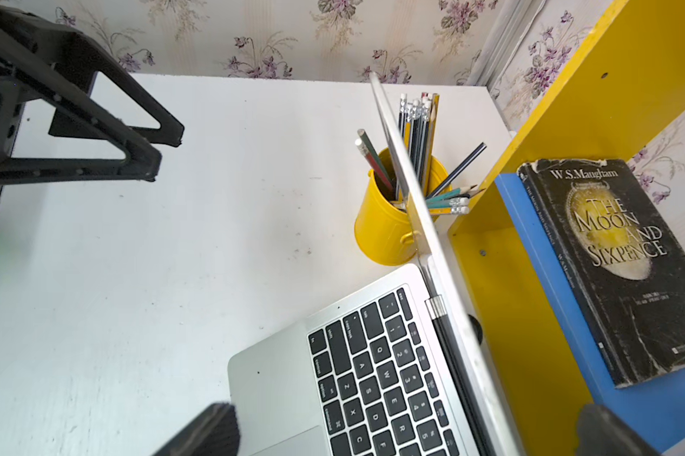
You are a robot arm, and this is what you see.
Should the TCP slide left or right to align with the yellow pencil pot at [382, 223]?
Answer: left
Q: lateral offset of the black book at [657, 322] from the end effector's fingertips. I need it in inches. Digits only. Count right as positive.
Answer: +9.3
How much farther forward along the gripper's pointing direction is the yellow pencil pot than the fingertips? I need it in inches. Digits only.
Answer: 11.7
What distance along the pointing axis separates the jaws from the black book? I need it in inches. Digits only.
Answer: 7.7
